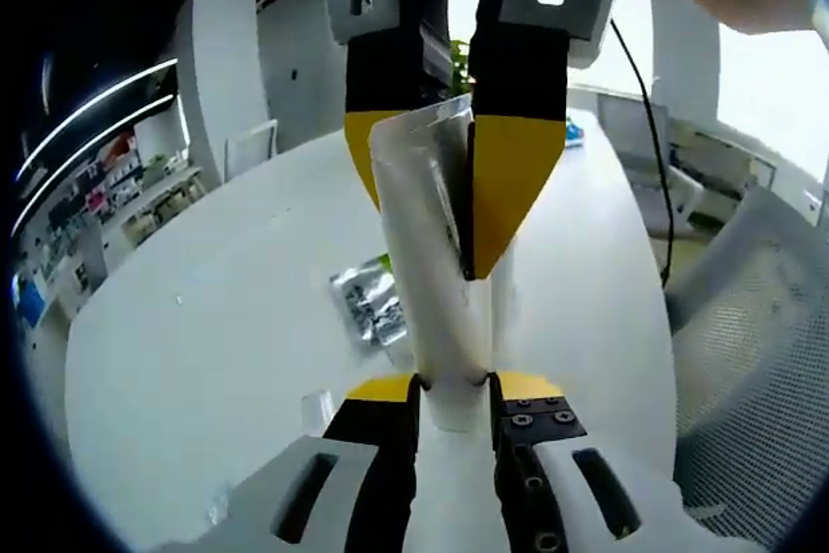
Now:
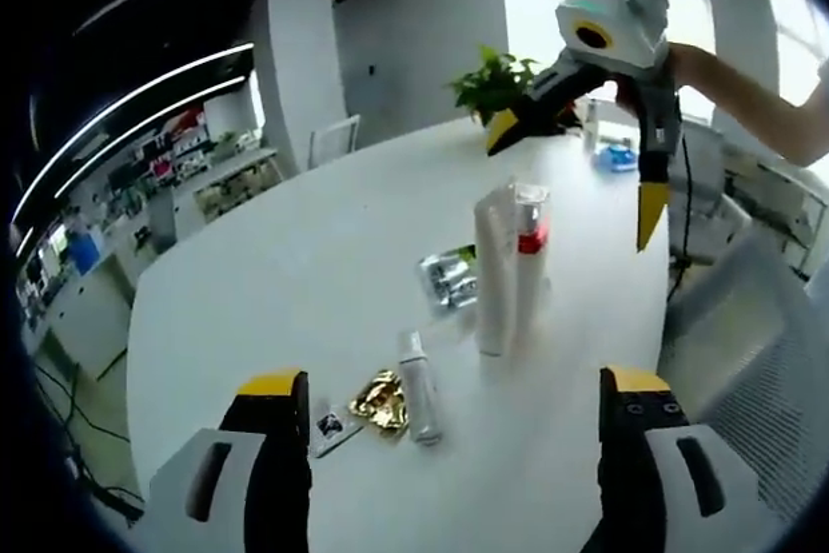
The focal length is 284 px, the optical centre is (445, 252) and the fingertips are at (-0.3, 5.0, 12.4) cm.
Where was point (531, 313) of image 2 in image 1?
[500, 334]
